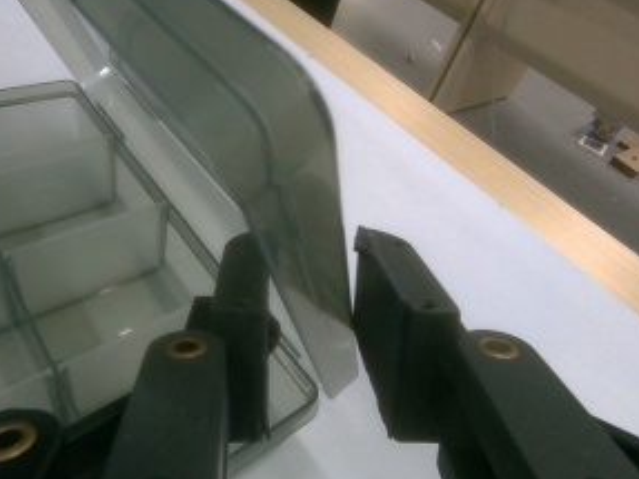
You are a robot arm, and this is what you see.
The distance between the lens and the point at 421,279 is 8cm.
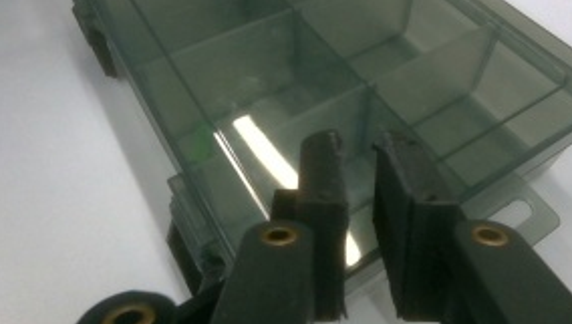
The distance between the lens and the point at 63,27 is 23cm.
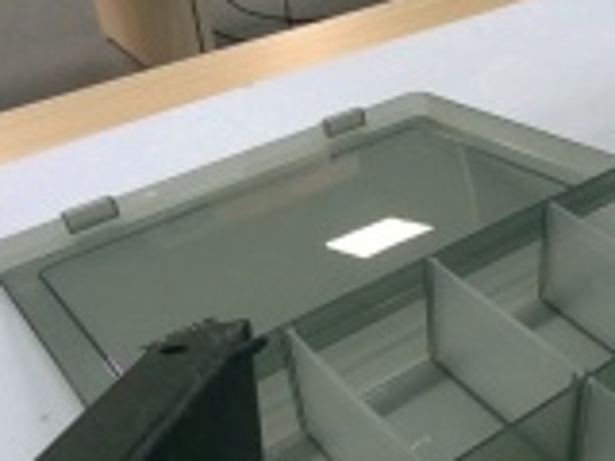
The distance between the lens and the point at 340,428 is 22cm.
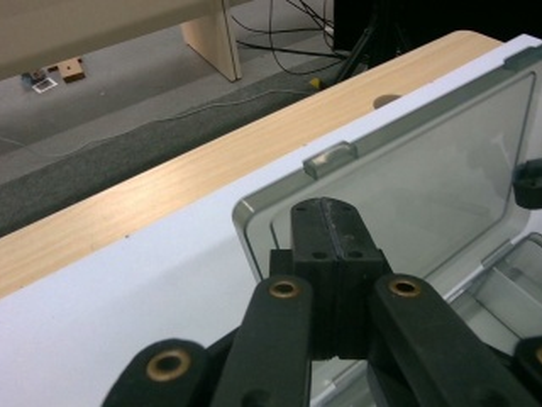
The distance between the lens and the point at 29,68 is 147cm.
